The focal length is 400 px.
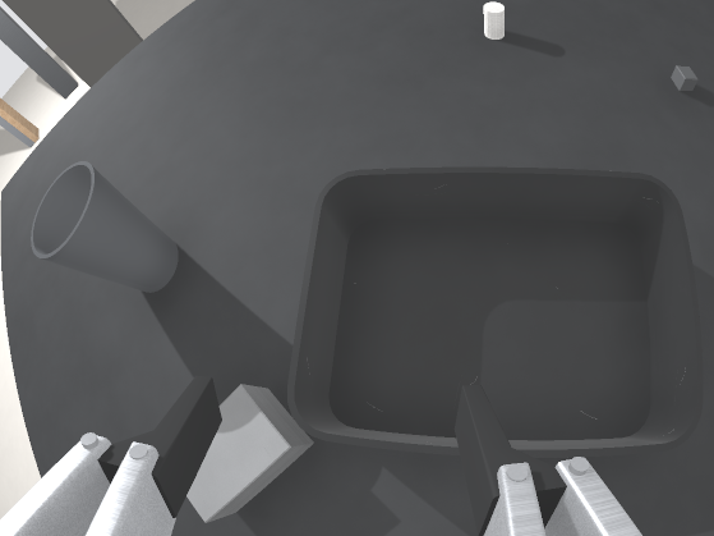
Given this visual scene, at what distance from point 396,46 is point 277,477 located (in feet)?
1.209

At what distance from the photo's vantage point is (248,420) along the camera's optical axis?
207 mm

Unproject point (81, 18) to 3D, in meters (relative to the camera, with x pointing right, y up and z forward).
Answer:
(-1.072, 0.971, 1.060)

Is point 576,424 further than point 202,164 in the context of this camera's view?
No

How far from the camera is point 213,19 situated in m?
0.443

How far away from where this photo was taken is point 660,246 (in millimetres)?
185

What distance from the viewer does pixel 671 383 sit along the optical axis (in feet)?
0.531

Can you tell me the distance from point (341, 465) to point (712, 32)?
55.3cm

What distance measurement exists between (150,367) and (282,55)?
325mm

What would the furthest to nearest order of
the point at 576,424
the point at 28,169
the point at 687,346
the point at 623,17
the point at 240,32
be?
the point at 28,169 → the point at 240,32 → the point at 623,17 → the point at 576,424 → the point at 687,346

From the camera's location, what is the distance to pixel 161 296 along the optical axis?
0.978 ft

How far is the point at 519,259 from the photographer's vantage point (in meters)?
0.235

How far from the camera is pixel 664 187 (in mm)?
170

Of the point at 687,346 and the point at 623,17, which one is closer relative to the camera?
the point at 687,346

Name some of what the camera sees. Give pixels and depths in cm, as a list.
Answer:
- box (245, 452): 20.0 cm
- cube (683, 78): 23.1 cm
- cup (101, 232): 21.8 cm
- cap (493, 21): 28.8 cm

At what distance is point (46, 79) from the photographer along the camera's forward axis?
175.1 centimetres

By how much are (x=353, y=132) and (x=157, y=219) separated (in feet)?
0.630

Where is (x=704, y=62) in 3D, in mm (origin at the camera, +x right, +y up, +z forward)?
(346, 203, 247)
